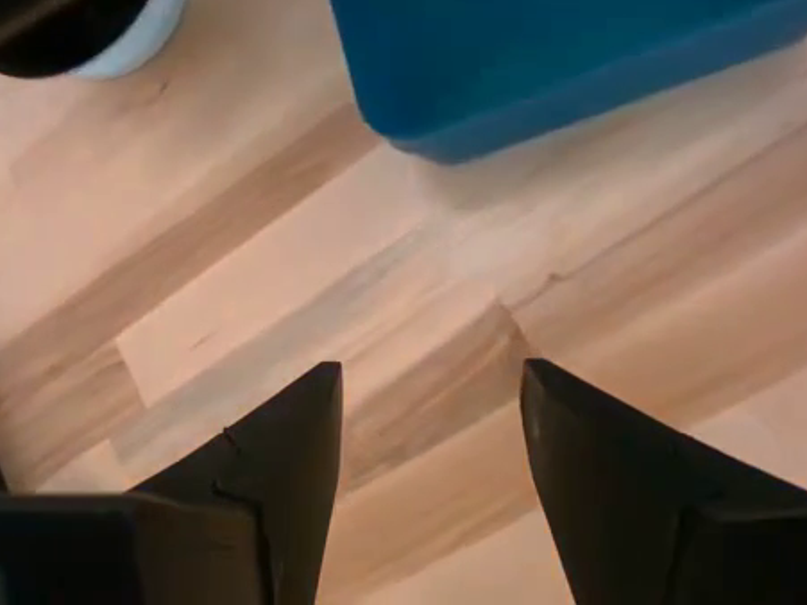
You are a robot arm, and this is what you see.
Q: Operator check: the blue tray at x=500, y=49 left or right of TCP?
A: right
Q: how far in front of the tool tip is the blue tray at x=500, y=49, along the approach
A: 18.8 centimetres
